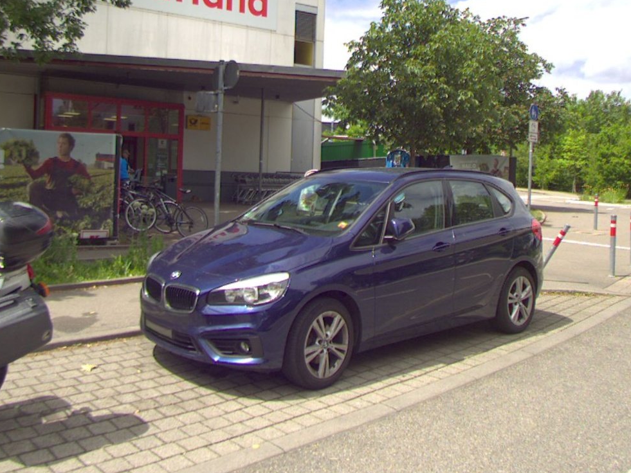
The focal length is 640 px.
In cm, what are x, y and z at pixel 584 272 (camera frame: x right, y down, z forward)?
(414, 51, 1028)

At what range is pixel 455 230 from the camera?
18.8 ft

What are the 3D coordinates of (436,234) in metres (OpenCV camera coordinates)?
(1.02, -0.03, 5.52)

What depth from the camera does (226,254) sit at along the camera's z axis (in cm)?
478

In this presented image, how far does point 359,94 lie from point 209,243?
1380 centimetres

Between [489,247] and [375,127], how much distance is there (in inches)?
565

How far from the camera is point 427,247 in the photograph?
17.7ft

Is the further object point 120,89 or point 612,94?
point 612,94

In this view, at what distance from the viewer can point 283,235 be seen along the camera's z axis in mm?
4934

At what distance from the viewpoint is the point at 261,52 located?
26.9m

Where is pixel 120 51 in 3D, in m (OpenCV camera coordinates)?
(-7.47, -6.81, 23.55)

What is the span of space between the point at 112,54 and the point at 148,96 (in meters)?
4.40

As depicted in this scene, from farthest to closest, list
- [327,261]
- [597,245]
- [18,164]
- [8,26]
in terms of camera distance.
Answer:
[597,245]
[18,164]
[8,26]
[327,261]

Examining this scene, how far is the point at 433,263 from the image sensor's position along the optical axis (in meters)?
5.46

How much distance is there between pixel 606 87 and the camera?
6477cm

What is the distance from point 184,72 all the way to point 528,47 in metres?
14.6

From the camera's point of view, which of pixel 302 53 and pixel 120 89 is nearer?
pixel 120 89

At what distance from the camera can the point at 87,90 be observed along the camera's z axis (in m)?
23.0

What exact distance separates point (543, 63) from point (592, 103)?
39162mm

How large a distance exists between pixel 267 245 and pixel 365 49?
1525 cm

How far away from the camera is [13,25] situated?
8634mm

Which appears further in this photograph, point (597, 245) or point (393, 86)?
point (393, 86)

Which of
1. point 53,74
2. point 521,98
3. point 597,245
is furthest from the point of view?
point 521,98
